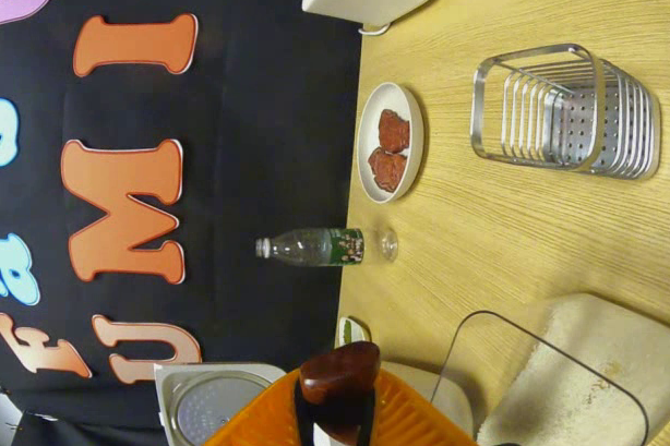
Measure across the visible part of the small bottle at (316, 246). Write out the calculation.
Real span ≈ 22.3 cm
Endpoints: (255, 246), (395, 246)
Span in pixels = 395 - 255 = 140 px
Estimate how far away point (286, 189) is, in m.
0.784
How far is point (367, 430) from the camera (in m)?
0.078
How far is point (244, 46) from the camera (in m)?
0.664
